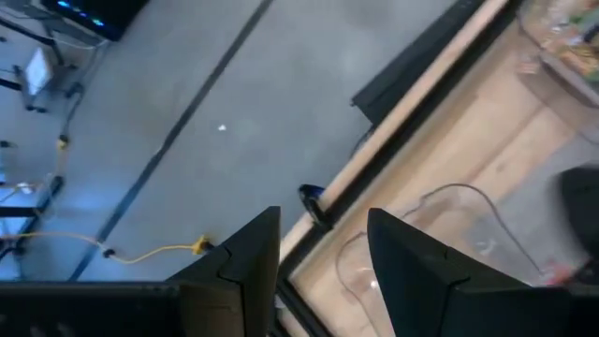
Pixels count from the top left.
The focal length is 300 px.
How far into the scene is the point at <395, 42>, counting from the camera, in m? 1.35
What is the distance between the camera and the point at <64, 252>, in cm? 220
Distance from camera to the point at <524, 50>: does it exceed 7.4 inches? yes
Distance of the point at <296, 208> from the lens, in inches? 56
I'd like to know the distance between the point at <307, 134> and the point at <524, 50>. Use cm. 112
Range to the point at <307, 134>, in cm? 146
